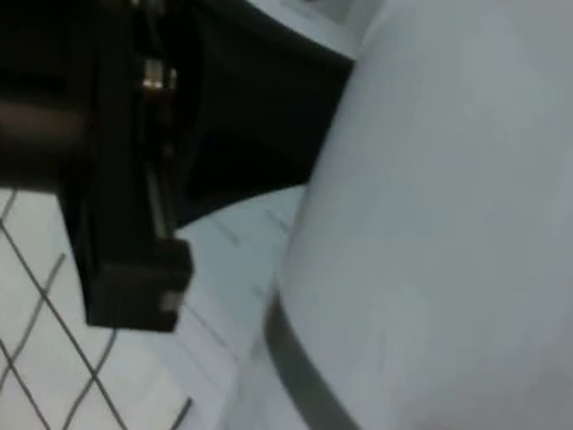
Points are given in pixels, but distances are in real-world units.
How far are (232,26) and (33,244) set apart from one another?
225mm

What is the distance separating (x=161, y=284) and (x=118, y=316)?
1.2 cm

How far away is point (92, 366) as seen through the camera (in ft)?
1.337

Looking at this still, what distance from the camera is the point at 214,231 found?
353 mm

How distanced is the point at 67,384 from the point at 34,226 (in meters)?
0.073

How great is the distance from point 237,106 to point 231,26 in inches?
0.80

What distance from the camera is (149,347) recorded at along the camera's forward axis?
0.382 metres

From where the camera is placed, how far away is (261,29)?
0.843 ft

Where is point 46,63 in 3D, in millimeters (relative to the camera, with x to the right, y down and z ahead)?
(-52, -33, 225)

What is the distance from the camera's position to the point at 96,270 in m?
0.203

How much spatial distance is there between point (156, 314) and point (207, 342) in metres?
0.143

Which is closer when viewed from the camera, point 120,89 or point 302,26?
point 120,89

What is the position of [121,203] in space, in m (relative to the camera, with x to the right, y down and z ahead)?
(-0.034, -0.002, 0.210)

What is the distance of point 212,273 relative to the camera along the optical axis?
0.352 m

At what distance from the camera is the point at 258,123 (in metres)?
0.250

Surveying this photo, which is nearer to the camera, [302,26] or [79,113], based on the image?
[79,113]

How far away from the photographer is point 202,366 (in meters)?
0.355

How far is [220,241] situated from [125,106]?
0.437 feet

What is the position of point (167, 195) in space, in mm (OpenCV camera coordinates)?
(-26, -4, 228)

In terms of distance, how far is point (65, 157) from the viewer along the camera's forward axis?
0.759 feet
